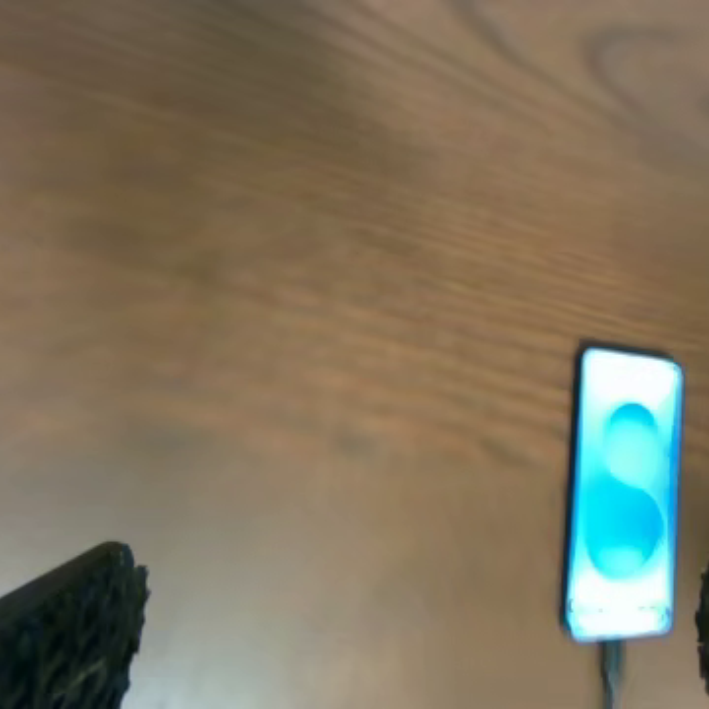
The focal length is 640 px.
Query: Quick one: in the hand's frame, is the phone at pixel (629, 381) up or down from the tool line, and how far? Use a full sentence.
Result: The gripper's vertical error to the phone at pixel (629, 381), expressed in its own frame, is 4.0 in down.
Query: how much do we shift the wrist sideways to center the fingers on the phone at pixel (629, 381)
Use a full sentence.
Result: Seen from the wrist camera, the phone at pixel (629, 381) is offset from the fingertips by 4.5 in to the right.
